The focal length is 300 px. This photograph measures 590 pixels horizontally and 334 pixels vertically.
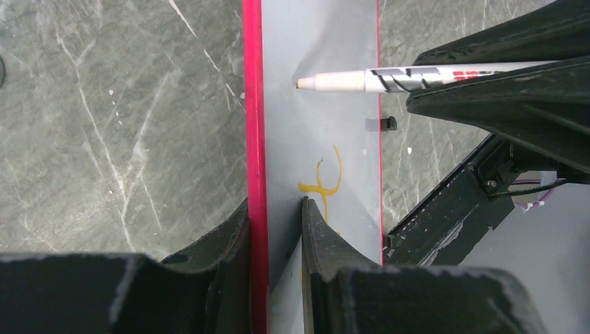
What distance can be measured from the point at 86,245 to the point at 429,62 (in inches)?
12.38

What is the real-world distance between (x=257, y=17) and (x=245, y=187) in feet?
0.789

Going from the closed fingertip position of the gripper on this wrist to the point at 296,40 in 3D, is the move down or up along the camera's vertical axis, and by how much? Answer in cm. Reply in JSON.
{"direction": "up", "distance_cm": 7.8}

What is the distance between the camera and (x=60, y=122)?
0.268m

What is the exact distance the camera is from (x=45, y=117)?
10.38 inches

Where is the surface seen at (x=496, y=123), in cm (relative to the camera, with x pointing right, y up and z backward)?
(8.0, 1.8, -11.7)

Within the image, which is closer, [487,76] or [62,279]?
[62,279]

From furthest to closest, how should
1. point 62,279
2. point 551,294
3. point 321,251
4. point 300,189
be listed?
point 551,294 > point 300,189 > point 321,251 > point 62,279

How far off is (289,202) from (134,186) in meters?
0.221

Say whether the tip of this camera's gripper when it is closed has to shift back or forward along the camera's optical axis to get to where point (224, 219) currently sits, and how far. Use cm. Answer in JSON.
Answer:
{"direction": "forward", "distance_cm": 17.6}

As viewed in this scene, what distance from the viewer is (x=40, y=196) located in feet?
0.861

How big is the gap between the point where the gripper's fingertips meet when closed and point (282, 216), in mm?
24

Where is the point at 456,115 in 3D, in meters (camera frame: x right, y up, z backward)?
(0.062, 0.020, -0.115)

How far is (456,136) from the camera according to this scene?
0.460m

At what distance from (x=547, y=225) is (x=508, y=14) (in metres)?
0.385

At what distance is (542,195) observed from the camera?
52.8cm

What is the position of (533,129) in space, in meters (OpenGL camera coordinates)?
(0.092, 0.015, -0.114)

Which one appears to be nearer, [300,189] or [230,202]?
[300,189]

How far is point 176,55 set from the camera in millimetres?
304

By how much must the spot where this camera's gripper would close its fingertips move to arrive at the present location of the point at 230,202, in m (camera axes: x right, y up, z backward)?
(-0.063, -0.020, -0.178)

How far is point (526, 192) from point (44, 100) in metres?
0.671

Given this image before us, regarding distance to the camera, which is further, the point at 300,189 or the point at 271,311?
the point at 300,189

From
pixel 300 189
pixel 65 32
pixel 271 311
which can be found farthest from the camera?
pixel 65 32

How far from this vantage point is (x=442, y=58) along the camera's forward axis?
0.363 feet

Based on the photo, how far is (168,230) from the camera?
11.95 inches

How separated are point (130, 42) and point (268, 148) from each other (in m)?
0.254

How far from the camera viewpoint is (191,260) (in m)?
0.074
